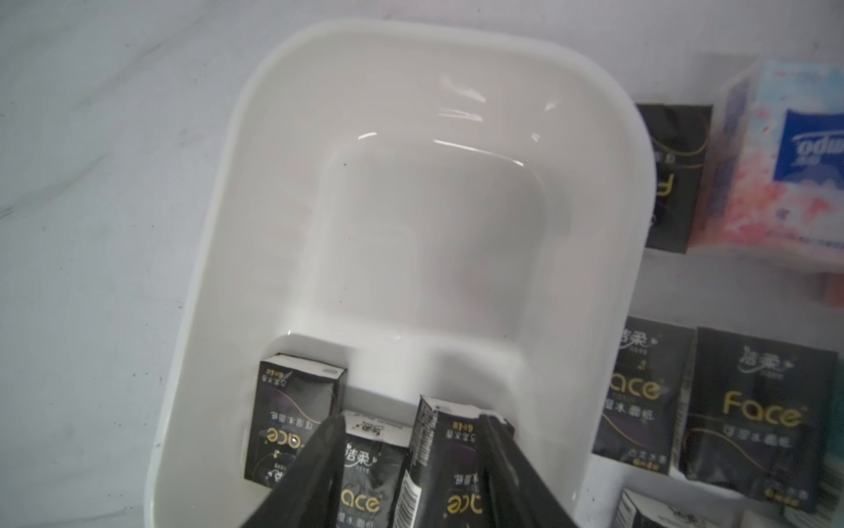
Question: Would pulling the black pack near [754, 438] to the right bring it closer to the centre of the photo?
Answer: no

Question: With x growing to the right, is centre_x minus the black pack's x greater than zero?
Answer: no

